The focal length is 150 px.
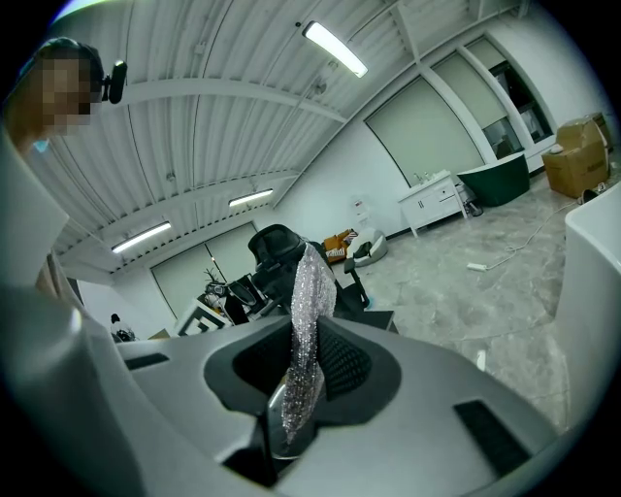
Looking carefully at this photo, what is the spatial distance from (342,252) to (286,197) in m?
2.776

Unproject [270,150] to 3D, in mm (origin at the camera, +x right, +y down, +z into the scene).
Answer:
(-778, -1927, 2627)

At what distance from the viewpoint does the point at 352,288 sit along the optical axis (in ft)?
4.020

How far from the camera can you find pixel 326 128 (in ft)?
9.191

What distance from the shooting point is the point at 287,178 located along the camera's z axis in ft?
12.626

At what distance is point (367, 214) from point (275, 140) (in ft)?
8.093

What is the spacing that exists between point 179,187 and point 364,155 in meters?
3.692

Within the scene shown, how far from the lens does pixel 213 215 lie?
3.653 meters

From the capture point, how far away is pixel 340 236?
358.0 cm

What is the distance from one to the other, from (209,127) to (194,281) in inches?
151.54

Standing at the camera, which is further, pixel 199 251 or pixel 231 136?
pixel 199 251

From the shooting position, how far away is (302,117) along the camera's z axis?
2164mm

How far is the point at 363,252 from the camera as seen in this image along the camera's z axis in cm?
273.9

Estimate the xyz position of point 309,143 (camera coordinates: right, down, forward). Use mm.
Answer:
(9, -2443, 3076)

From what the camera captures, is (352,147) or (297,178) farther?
(297,178)

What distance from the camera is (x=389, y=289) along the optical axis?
1592 mm

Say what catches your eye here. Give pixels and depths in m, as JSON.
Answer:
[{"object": "cloth", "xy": [309, 326], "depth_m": 0.095}]

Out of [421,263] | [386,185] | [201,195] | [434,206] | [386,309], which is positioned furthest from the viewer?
[386,185]
